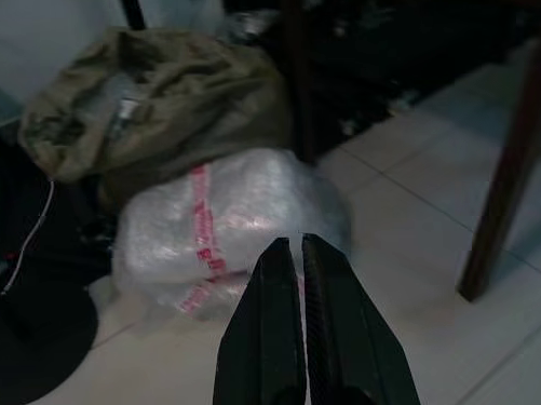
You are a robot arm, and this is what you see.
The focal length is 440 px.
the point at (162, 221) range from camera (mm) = 928
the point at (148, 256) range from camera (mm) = 898
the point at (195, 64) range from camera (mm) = 1026
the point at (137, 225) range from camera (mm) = 927
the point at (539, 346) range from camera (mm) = 879
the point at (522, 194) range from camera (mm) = 775
